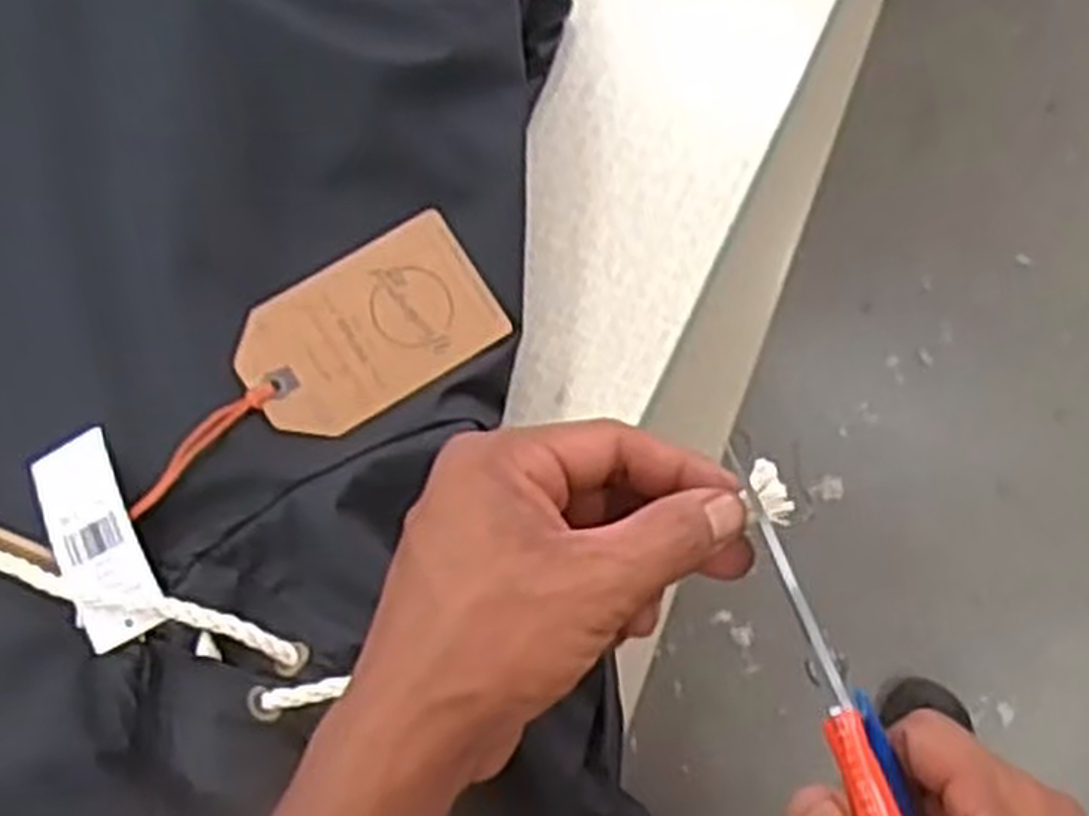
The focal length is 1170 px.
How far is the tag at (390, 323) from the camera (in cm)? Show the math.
Endpoints: (244, 387), (467, 257)
Actual span ≈ 10.2 cm
Span in pixels = √((467 - 244)² + (387 - 257)²) = 258 px
Distance = focal length × actual span / span in pixels = 1170 × 10.2 / 258 = 46.3 cm
